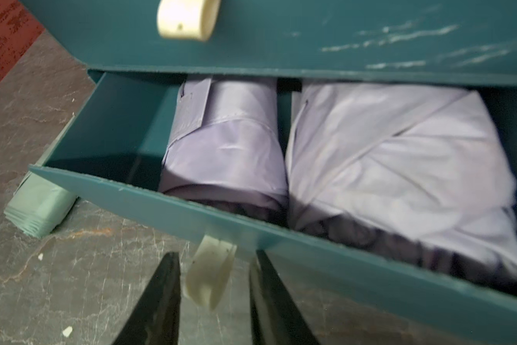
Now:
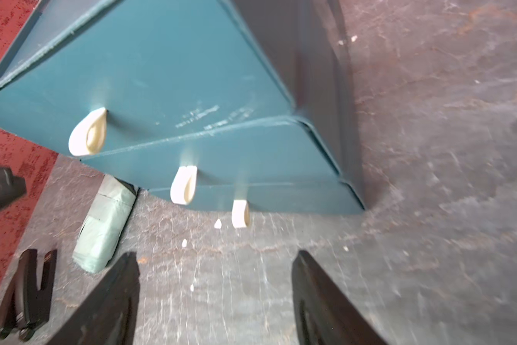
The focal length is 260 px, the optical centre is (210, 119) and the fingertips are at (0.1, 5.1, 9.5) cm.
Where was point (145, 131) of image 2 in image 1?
[257, 43]
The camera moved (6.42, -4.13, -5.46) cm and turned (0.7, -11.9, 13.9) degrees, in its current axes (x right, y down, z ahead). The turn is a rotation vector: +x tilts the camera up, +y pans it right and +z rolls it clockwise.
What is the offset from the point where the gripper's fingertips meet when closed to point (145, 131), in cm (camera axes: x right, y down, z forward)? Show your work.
In image 1: (257, 43)
Lens distortion: small
Corrected for the turn = (257, 43) rotated by (-0.7, 11.9, -13.9) degrees = (294, 26)
Disparity in x = 294 - 145 = 149 px
Pixels from centre = 294 - 210 = 84 px
Depth = (focal length · move right - pixels from centre · move ahead) / disparity = (260 · 6.42 - 84 · (-5.46)) / 149 = (1669.2 - (-458.64)) / 149 = 2127.84 / 149 = 14.3 cm
Right of the camera = (x - centre x) · depth / focal length = (145 - 210) · 14.3 / 260 = -3.6 cm
Down from the camera = (y - centre y) · depth / focal length = (131 - 119) · 14.3 / 260 = 0.7 cm
Offset = (right, down, depth) - fingertips = (-3.6, 0.7, 14.3) - (0.1, 5.1, 9.5) = (-3.7, -4.4, 4.8) cm
Between the fingers? no
